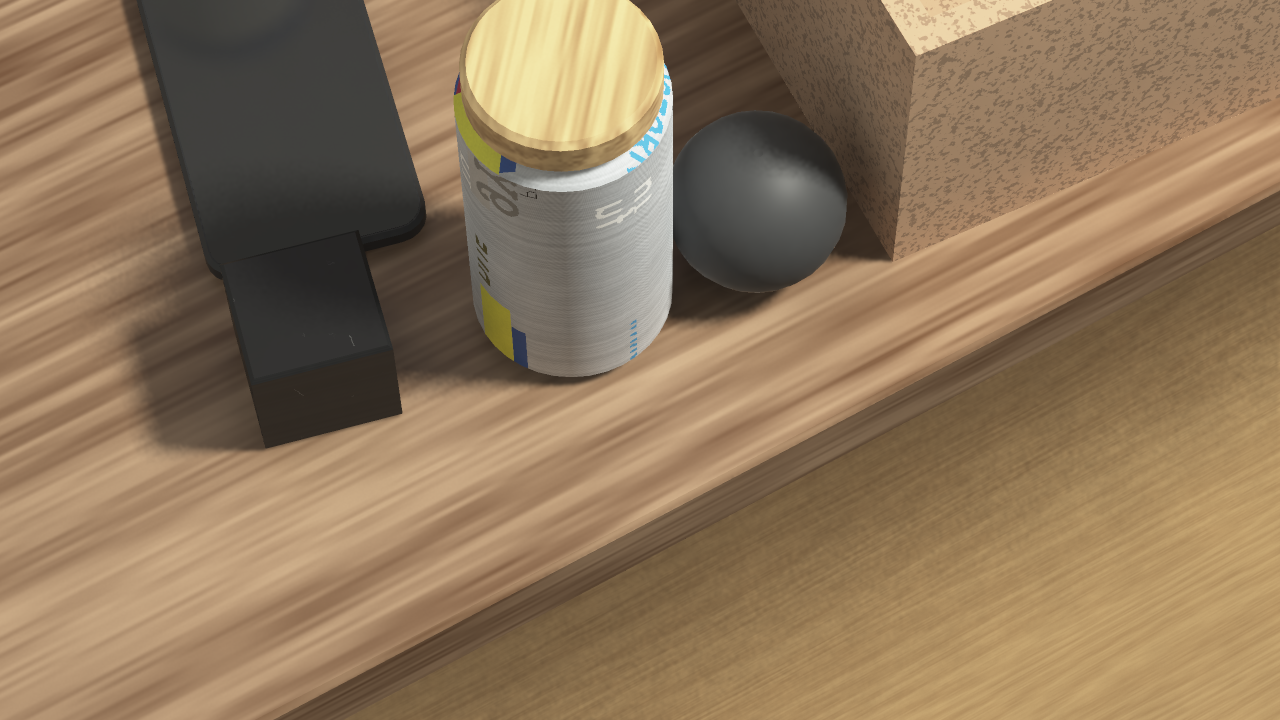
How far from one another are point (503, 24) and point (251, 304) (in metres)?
0.13

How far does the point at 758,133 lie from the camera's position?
1071 mm

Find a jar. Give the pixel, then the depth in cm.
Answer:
(567,181), 98.9 cm

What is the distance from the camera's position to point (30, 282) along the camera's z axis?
3.653 ft

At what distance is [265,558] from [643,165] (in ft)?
0.59

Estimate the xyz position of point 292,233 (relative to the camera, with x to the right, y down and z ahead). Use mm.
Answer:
(-113, -41, 1112)

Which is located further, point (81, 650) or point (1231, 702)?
point (1231, 702)

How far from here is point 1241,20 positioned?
108.6 cm

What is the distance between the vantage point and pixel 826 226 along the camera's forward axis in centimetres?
107.5

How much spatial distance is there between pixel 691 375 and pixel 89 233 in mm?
205

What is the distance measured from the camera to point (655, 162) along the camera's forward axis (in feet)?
3.29

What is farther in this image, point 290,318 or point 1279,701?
point 1279,701

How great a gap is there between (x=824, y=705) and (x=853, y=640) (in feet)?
0.15

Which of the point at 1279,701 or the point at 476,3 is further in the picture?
the point at 1279,701

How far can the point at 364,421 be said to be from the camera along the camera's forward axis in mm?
1085

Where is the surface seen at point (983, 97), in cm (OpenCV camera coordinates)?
(10.6, -8.1, 105.0)

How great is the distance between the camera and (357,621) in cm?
105.4

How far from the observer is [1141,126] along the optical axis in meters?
1.12
